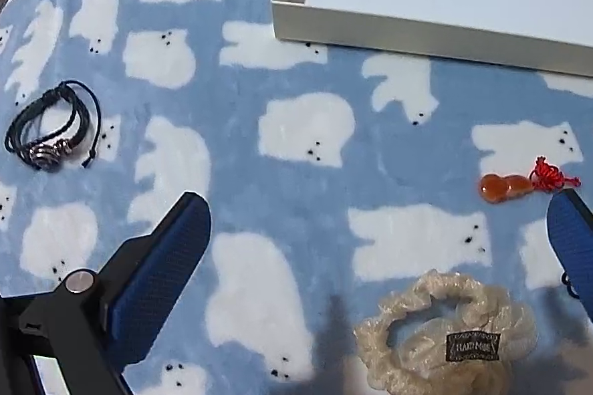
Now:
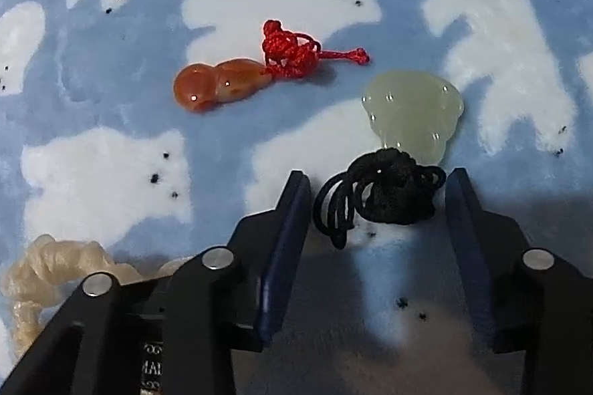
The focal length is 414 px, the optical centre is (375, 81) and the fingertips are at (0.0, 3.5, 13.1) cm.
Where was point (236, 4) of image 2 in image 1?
[505, 138]
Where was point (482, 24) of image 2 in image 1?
out of view
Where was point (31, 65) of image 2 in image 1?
[348, 148]
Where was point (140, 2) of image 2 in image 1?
[439, 122]
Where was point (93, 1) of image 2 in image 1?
[399, 112]
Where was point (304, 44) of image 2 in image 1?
[555, 172]
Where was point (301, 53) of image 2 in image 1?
[554, 177]
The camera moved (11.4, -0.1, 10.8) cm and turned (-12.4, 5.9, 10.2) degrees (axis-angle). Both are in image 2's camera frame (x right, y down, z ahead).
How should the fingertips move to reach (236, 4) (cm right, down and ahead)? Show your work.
In image 1: (505, 138)
Lens distortion: too large to triangulate
Estimated depth: about 15.7 cm
Right of the camera: about -5.6 cm
Down from the camera: about -3.1 cm
From the fingertips = (right, down, depth) - fingertips = (-5.6, -3.1, 15.7) - (0.0, 3.5, 13.1) = (-5.6, -6.6, 2.6) cm
Between the fingers? no
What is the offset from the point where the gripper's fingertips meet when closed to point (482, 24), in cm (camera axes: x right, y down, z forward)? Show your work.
In image 1: out of view, so can't triangulate
Estimated depth: about 16.3 cm
Right of the camera = (x - centre x) * depth / focal length = (482 - 375) * 16.3 / 414 = 4.2 cm
Down from the camera = (y - centre y) * depth / focal length = (24 - 81) * 16.3 / 414 = -2.2 cm
From the fingertips = (right, down, depth) - fingertips = (4.2, -2.2, 16.3) - (0.0, 3.5, 13.1) = (4.2, -5.7, 3.2) cm
Between the fingers? no
